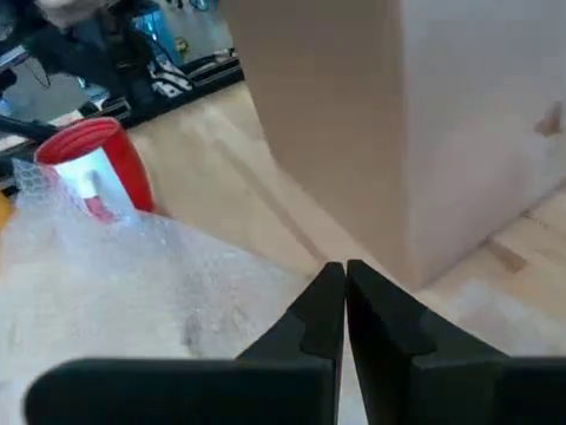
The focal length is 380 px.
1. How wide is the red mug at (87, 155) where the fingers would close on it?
7.4 centimetres.
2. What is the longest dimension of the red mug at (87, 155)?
10.8 centimetres.
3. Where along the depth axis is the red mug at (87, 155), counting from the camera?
36.4 centimetres.
